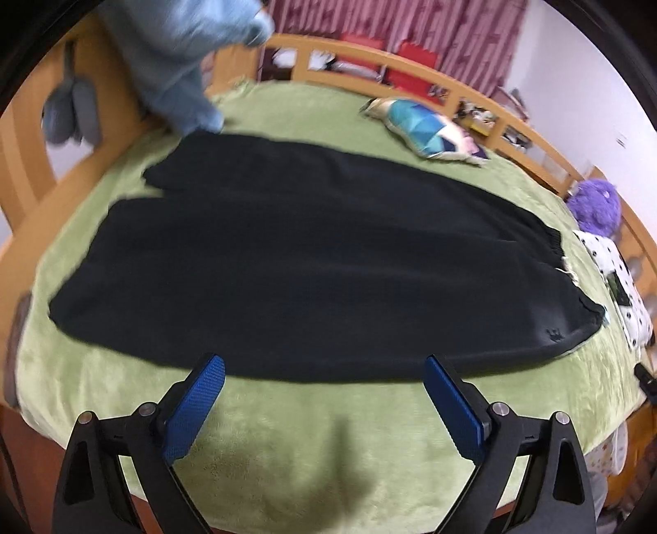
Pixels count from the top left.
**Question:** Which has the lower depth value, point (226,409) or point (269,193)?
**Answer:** Point (226,409) is closer to the camera.

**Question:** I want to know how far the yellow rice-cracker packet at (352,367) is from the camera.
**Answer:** I can't spot any yellow rice-cracker packet.

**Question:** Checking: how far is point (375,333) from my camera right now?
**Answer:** About 235 millimetres.

